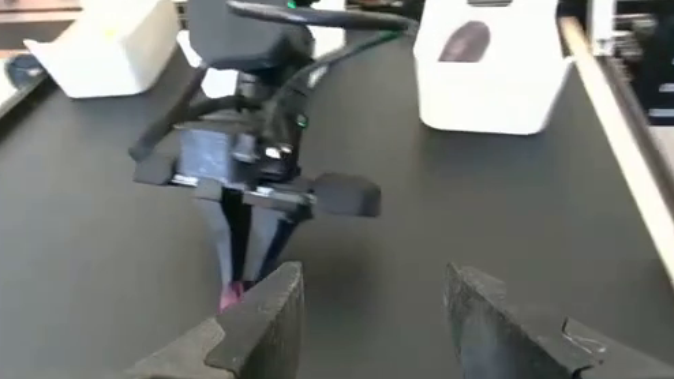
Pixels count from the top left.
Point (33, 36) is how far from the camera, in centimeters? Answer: 295.8 centimeters, roughly.
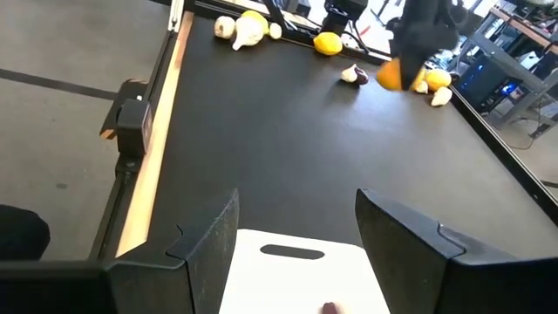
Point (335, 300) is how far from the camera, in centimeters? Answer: 28.3 centimeters, roughly.
